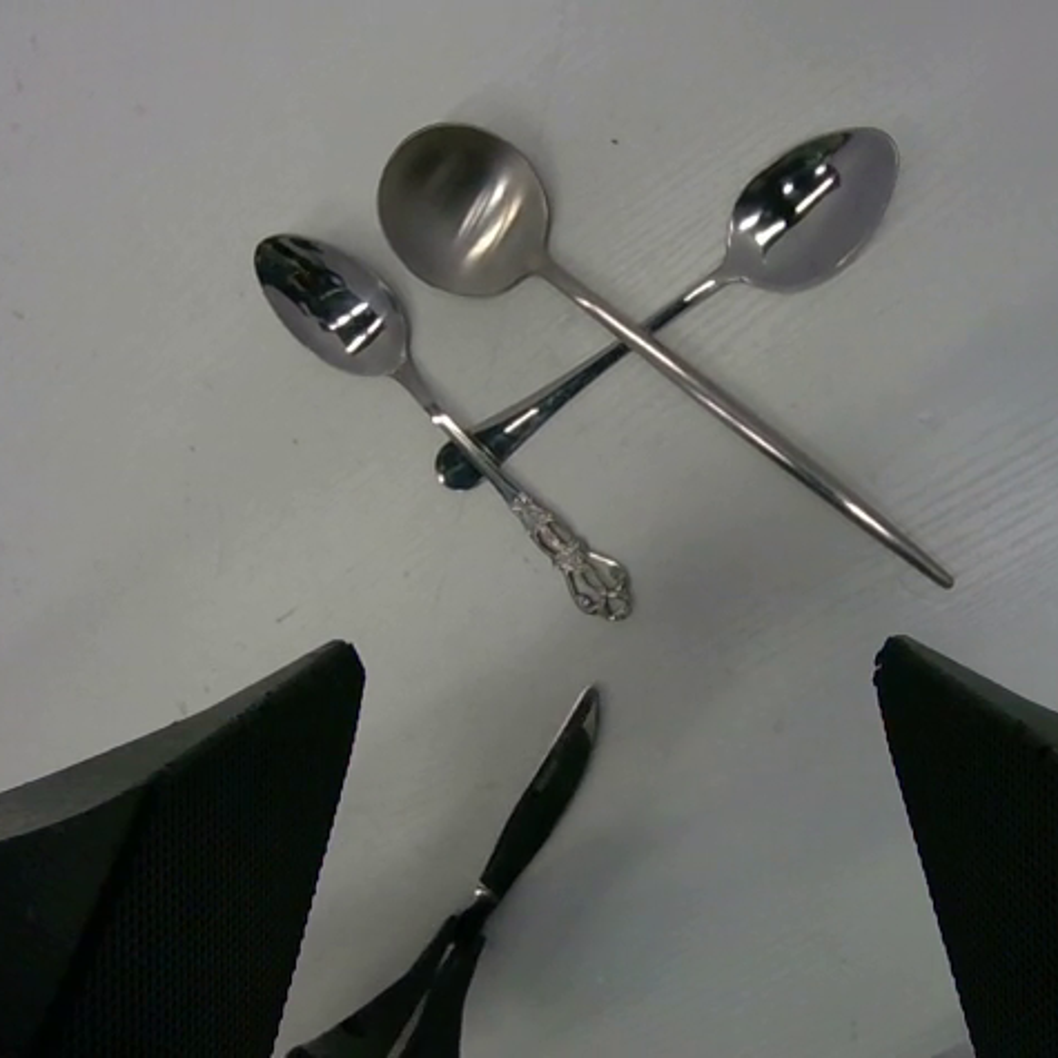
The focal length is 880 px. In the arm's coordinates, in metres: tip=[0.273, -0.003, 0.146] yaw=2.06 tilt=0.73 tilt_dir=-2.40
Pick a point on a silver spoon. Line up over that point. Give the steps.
Silver spoon: at (811, 210)
Spot straight below the gripper: (721, 518)
Gap right in the picture: about 0.026 m
Gap up in the picture: about 0.090 m
Picture right, in the arm's axes = (cos(yaw), sin(yaw)) = (cos(2.06), sin(2.06)) = (-0.470, 0.883)
Picture up, in the arm's axes = (-sin(yaw), cos(yaw)) = (-0.883, -0.470)
Move = gap right * picture right + gap up * picture up = 0.026 * (-0.470, 0.883) + 0.090 * (-0.883, -0.470) = (-0.092, -0.019) m
Goal = tip + move = (0.273, -0.003) + (-0.092, -0.019) = (0.181, -0.022) m
Distance to move = sqrt((-0.092)^2 + (-0.019)^2) = 0.094 m
Lined up already (within 0.02 m)? 0.094 >= 0.02, so no
